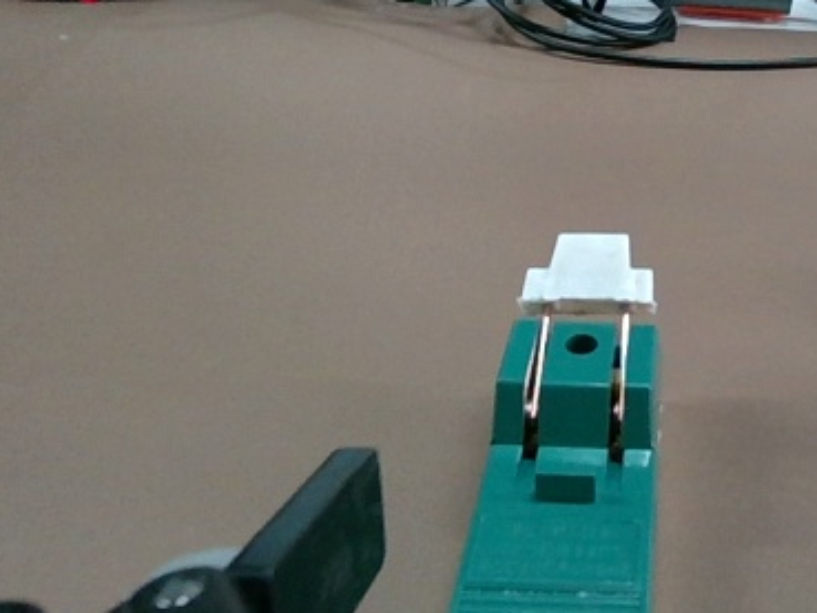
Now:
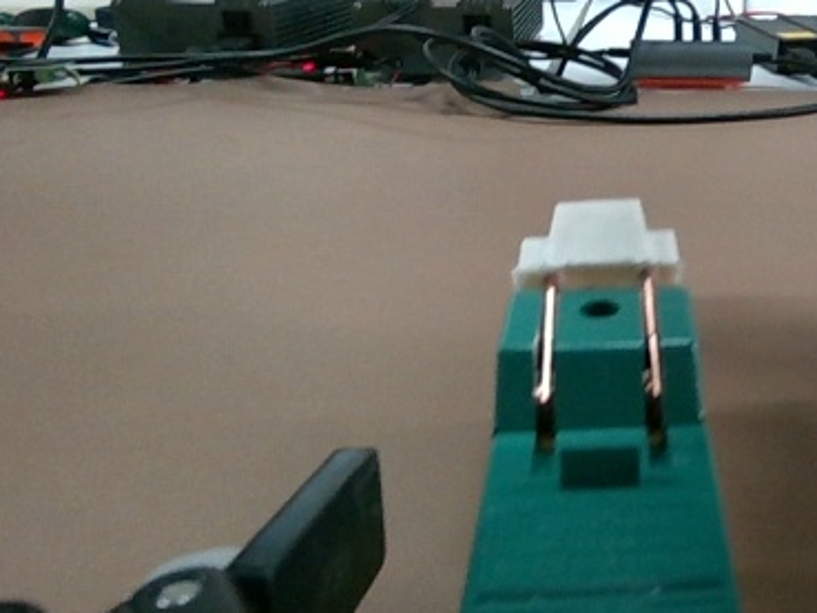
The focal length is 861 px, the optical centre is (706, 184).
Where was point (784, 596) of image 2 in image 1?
[707, 577]
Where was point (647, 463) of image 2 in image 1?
[603, 483]
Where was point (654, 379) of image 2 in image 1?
[619, 408]
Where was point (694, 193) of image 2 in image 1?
[709, 158]
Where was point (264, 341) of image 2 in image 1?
[325, 299]
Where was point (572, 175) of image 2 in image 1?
[602, 127]
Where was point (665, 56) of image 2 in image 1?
out of view
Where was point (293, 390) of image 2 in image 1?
[347, 351]
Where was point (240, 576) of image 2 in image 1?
on the gripper
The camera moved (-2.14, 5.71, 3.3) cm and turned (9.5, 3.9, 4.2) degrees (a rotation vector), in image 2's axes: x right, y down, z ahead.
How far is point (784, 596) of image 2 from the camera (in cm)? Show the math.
In image 1: (707, 577)
Lens distortion: small
Corrected for the turn = (707, 577) rotated by (-9.5, -3.9, -4.2) degrees = (683, 767)
Parallax in y = 767 - 596 = 171 px
Pixels from centre = 767 - 184 = 583 px
Depth = (focal length * move down - pixels from centre * move ahead) / parallax = (861 * 5.71 - 583 * 3.3) / 171 = (4916.31 - 1923.9) / 171 = 2992.41 / 171 = 17.5 cm
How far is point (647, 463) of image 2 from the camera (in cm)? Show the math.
In image 1: (603, 483)
Lens distortion: small
Corrected for the turn = (603, 483) rotated by (-9.5, -3.9, -4.2) degrees = (562, 668)
Parallax in y = 668 - 463 = 205 px
Pixels from centre = 668 - 184 = 484 px
Depth = (focal length * move down - pixels from centre * move ahead) / parallax = (861 * 5.71 - 484 * 3.3) / 205 = (4916.31 - 1597.2) / 205 = 3319.11 / 205 = 16.2 cm
